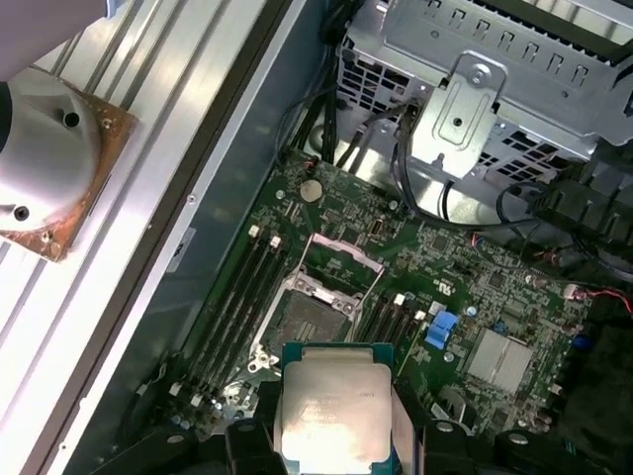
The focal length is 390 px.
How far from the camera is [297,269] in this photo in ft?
1.07

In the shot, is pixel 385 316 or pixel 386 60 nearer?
pixel 386 60

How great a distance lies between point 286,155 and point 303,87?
59 mm

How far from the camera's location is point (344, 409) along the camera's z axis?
152 millimetres

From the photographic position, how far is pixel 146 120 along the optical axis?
380 millimetres

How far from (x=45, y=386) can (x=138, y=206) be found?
0.19m

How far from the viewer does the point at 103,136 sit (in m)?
0.37

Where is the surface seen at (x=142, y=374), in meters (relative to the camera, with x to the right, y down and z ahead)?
(-0.127, 0.098, 0.289)

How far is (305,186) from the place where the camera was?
1.131ft

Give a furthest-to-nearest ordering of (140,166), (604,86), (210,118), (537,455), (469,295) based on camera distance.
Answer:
1. (140,166)
2. (469,295)
3. (604,86)
4. (210,118)
5. (537,455)

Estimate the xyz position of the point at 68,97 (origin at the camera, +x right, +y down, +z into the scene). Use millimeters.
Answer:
(-219, -128, 346)

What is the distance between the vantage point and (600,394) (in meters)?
0.28

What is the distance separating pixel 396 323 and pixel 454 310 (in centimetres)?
5.4

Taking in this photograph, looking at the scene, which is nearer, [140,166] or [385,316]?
[385,316]

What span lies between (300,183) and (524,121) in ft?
0.59

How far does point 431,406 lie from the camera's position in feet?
1.03

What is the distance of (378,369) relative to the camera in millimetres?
154

